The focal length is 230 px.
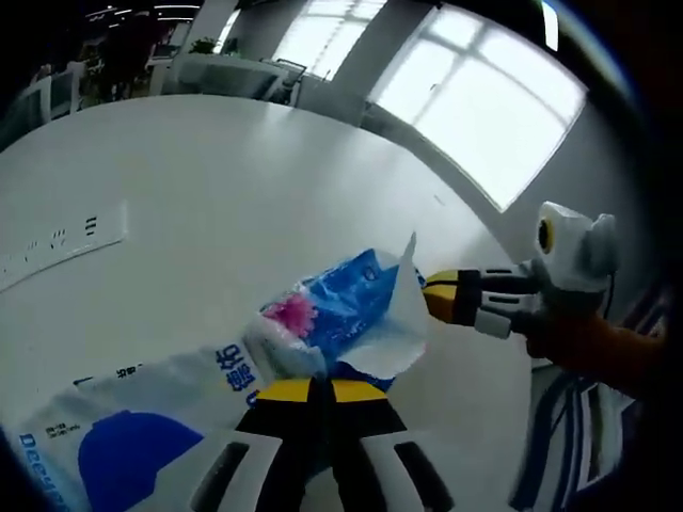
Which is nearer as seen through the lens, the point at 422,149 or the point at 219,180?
the point at 219,180

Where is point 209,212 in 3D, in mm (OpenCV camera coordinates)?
(-126, -59, 203)

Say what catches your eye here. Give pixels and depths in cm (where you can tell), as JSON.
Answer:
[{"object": "white tissue", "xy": [393, 334]}, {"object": "blue tissue pack", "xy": [344, 306]}, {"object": "white table", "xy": [213, 171], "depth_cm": 24.2}]

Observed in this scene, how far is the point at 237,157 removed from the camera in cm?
27.9

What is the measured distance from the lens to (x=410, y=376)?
19.2 centimetres

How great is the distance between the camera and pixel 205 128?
0.299 m

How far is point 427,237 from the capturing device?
377 mm

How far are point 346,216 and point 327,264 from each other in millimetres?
97

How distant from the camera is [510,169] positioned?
1.289m

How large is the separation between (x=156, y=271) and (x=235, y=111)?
1.483 ft

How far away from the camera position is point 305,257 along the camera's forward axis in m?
0.224

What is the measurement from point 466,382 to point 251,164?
406 millimetres

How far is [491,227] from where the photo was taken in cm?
153.9

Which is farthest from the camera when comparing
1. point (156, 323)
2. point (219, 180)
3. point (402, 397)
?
point (219, 180)

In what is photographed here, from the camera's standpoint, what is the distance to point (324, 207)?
0.948 feet

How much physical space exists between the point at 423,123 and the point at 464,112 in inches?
18.93

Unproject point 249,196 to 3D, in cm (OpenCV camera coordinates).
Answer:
(-9.6, -8.5, 24.1)

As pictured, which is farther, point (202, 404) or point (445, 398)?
point (445, 398)
